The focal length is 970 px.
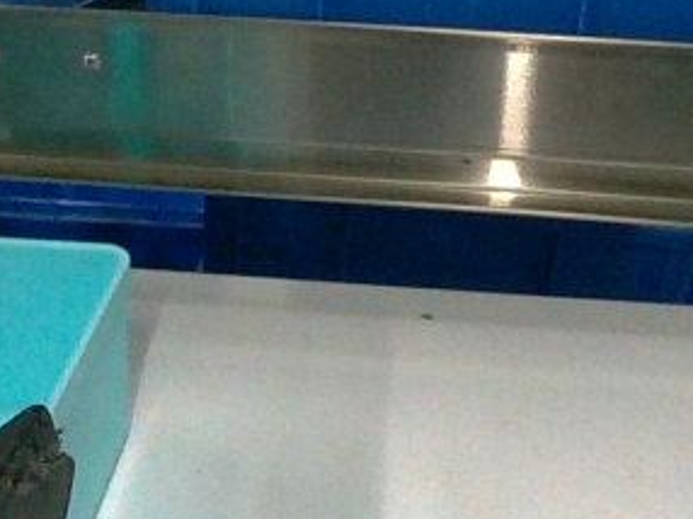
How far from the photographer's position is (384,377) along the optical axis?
20.88 inches

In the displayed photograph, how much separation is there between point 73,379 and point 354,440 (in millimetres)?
159

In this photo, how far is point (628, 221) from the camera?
0.52 meters

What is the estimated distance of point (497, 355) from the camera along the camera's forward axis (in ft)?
1.79

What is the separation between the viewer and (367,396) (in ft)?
1.70

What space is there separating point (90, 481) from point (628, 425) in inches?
10.54

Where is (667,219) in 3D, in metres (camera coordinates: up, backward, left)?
(0.022, -0.522, -0.175)

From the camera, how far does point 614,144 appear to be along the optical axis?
52.1 cm

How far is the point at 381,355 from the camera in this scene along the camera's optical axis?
21.49 inches

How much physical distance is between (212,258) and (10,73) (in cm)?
38.1

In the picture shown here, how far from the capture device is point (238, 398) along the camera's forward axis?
20.25 inches

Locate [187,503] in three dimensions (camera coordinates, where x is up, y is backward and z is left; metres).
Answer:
(-0.112, -0.452, 0.072)

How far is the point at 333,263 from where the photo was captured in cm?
88.7

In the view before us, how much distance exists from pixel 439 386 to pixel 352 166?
130 mm

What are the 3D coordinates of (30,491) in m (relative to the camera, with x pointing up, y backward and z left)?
(-0.022, -0.096, 0.030)

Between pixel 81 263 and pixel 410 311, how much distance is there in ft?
0.66

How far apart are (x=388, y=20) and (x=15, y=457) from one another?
45.6cm

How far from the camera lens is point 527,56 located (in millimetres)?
499
